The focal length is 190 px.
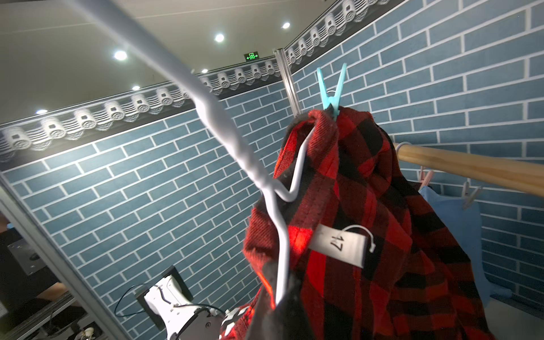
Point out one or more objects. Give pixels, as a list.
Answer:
- teal clothespin [330, 101]
- white wire hanger [206, 108]

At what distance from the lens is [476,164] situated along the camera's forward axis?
24.3cm

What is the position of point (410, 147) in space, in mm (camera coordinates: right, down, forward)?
(228, -43, 320)

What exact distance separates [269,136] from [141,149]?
1.653 ft

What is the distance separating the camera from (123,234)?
659 millimetres

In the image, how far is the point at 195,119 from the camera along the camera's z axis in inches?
28.85

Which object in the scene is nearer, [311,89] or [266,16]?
[266,16]

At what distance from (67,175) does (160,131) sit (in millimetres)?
282

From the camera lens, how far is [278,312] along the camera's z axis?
6.9 centimetres

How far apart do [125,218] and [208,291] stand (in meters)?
0.43

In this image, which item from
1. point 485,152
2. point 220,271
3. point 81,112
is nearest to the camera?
point 485,152

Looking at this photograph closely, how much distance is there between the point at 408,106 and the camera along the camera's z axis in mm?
556

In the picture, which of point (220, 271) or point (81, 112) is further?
point (220, 271)

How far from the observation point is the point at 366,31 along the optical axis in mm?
549

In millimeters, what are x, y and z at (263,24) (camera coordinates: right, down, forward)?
(-33, -414, 564)

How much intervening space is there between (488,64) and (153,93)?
901 mm

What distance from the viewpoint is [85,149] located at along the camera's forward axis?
585mm

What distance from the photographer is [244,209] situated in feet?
2.85
